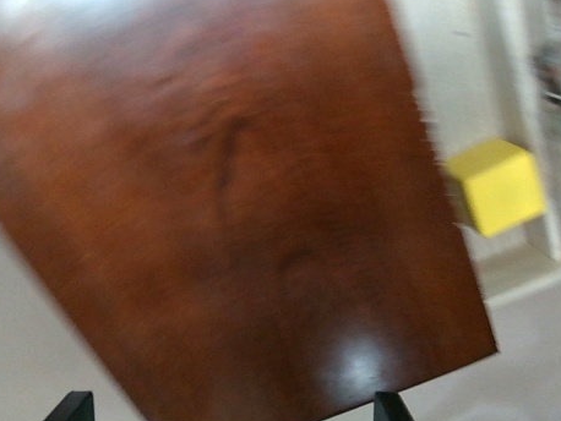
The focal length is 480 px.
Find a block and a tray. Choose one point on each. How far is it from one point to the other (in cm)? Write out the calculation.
Block: pixel (499, 185), depth: about 34.0 cm
Tray: pixel (470, 36), depth: about 33.2 cm
Difference in the image plane: about 10.7 cm
Depth difference = 34.0 - 33.2 = 0.8 cm
Distance = sqrt(difference in the image plane^2 + depth difference^2) = sqrt(10.7^2 + 0.8^2) = 10.7 cm
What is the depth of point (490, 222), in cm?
35.0
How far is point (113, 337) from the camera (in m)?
0.31
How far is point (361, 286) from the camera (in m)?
0.31
